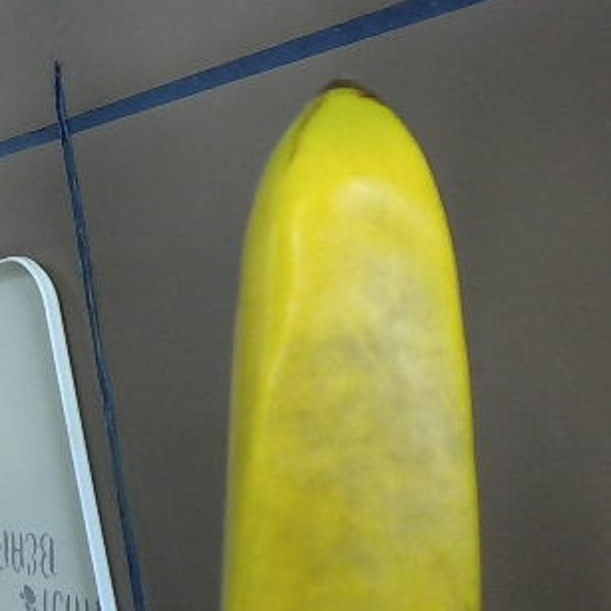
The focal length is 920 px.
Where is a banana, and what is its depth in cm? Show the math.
Pixel: (353, 494)
Edges: (233, 373), (466, 373)
Span in the image = 466 − 233 = 233 px
True span ≈ 3.6 cm
Depth = focal length × true span ÷ span in the image = 920 × 3.6 ÷ 233 = 14.2 cm
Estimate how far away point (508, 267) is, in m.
0.353
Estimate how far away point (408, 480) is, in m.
0.133
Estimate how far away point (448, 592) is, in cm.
13.1
